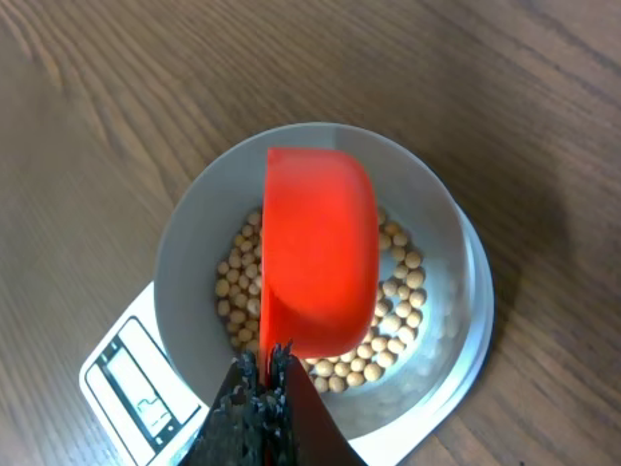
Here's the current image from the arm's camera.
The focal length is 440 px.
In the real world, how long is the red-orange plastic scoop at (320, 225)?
5.6 centimeters
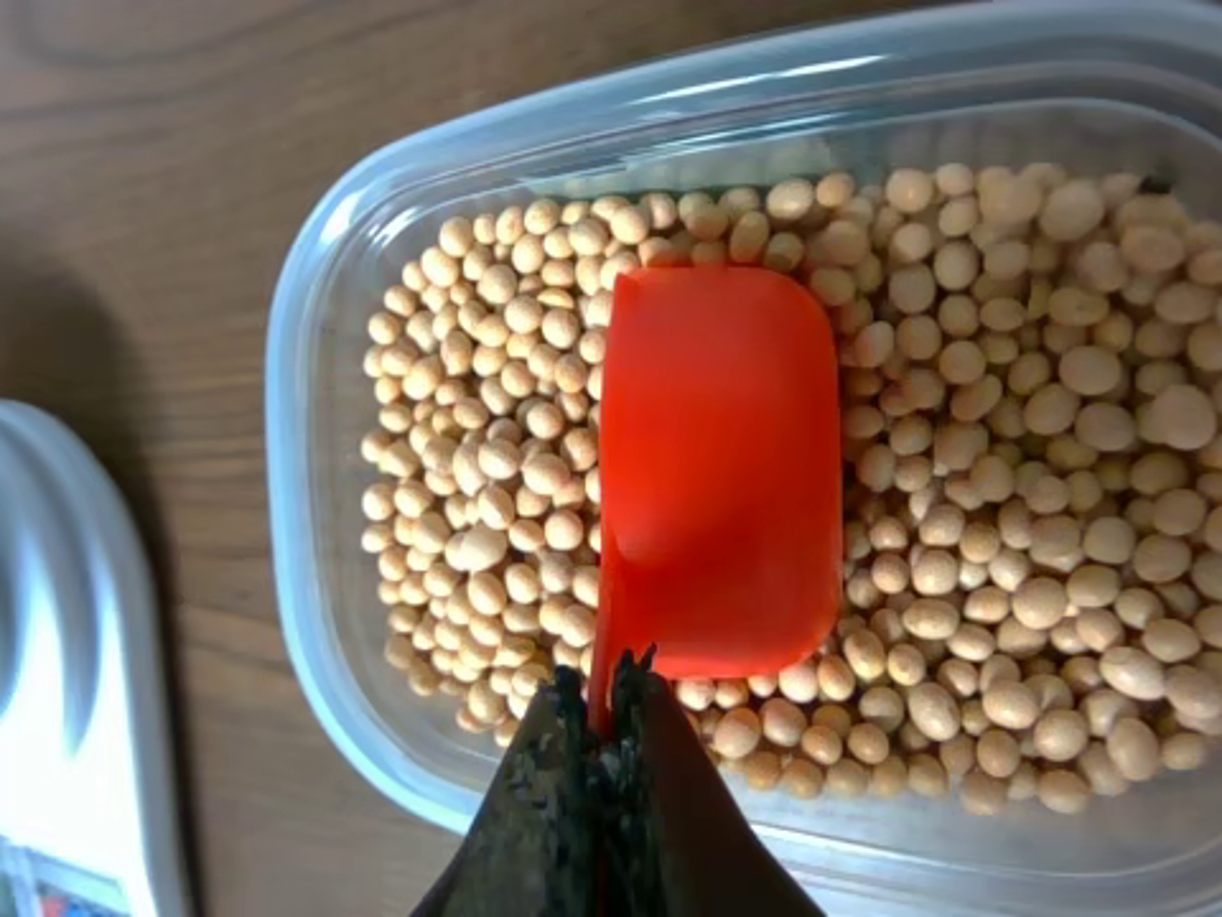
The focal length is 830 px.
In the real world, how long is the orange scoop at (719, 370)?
5.7 centimeters
